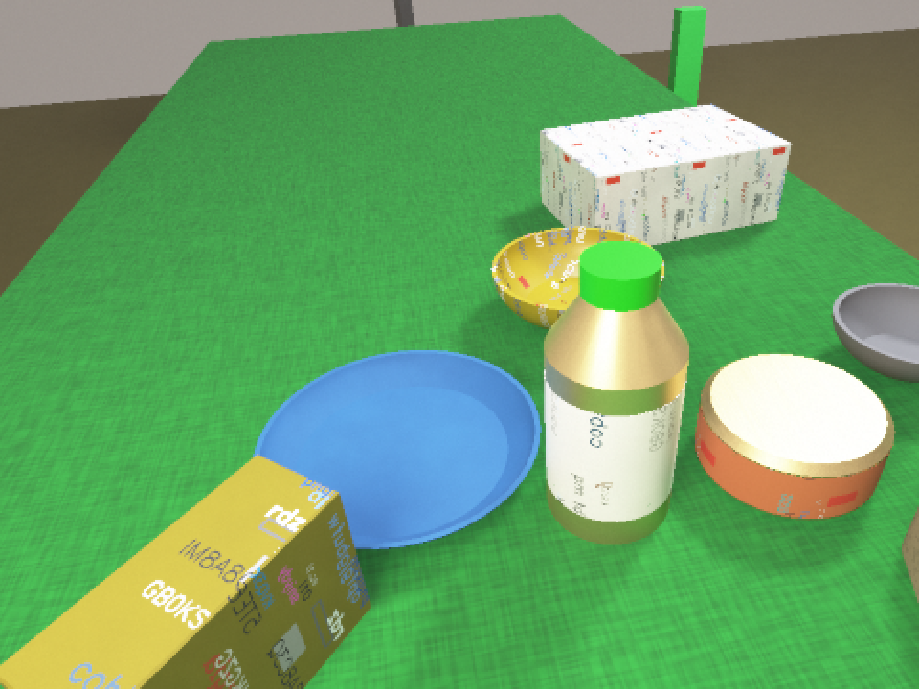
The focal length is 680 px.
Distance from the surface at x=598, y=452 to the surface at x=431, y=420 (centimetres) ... 12.3
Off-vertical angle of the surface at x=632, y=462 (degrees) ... 0
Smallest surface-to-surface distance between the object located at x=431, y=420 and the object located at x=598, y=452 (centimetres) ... 0.6
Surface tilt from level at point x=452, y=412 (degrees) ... 0
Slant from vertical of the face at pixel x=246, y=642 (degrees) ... 0
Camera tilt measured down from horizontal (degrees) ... 35
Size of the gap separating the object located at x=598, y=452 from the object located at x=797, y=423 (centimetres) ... 1.9
